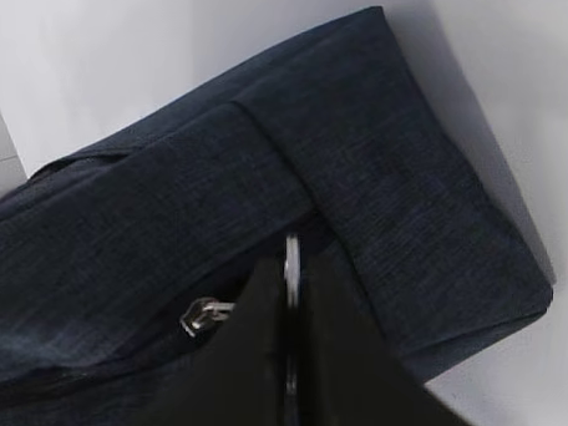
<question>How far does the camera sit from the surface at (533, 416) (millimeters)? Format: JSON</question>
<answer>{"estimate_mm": 256}</answer>
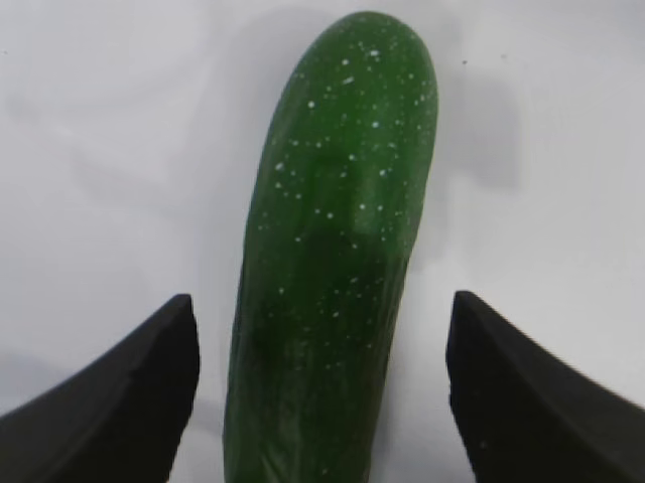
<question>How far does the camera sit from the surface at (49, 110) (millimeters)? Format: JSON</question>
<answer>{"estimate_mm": 174}</answer>
